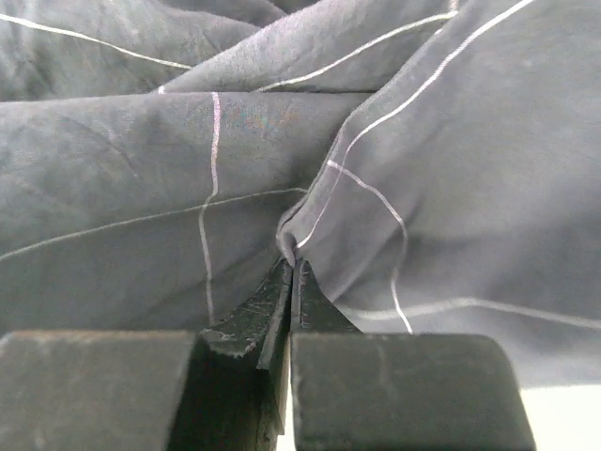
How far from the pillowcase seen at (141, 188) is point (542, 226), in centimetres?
Roughly 16 cm
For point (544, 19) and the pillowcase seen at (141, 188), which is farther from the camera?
The pillowcase seen at (141, 188)
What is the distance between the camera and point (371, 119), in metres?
Roughly 0.14 m
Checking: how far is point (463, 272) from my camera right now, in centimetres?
Roughly 14 cm
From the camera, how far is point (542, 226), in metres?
Roughly 0.13 m
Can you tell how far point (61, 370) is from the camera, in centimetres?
Roughly 3 cm
